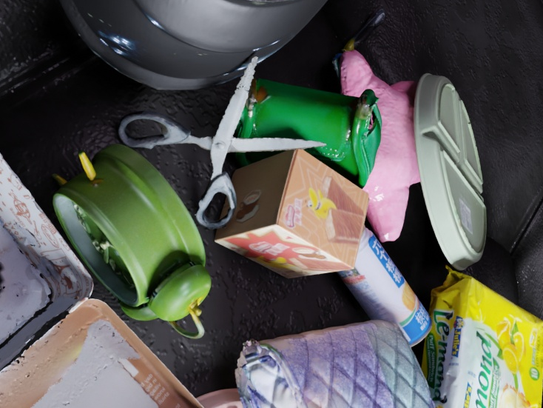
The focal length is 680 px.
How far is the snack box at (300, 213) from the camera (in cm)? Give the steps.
Opposite edges: (217, 229), (364, 229)
Real span across the view ≈ 13.3 cm
Span in pixels = 364 - 217 = 147 px
Depth = focal length * real span / span in pixels = 680 * 13.3 / 147 = 61.5 cm
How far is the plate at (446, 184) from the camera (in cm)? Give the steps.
Opposite edges: (433, 74), (465, 268)
Real span across the view ≈ 22.5 cm
Span in pixels = sqrt((465 - 433)^2 + (268 - 74)^2) = 197 px
Depth = focal length * real span / span in pixels = 680 * 22.5 / 197 = 77.7 cm
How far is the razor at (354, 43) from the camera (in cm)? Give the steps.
Opposite edges: (383, 9), (334, 72)
Real span across the view ≈ 9.0 cm
Span in pixels = sqrt((383 - 334)^2 + (72 - 9)^2) = 80 px
Depth = focal length * real span / span in pixels = 680 * 9.0 / 80 = 76.5 cm
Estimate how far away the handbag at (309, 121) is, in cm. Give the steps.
Opposite edges: (249, 92), (379, 145)
Real span across the view ≈ 12.7 cm
Span in pixels = sqrt((379 - 249)^2 + (145 - 92)^2) = 140 px
Depth = focal length * real span / span in pixels = 680 * 12.7 / 140 = 61.7 cm
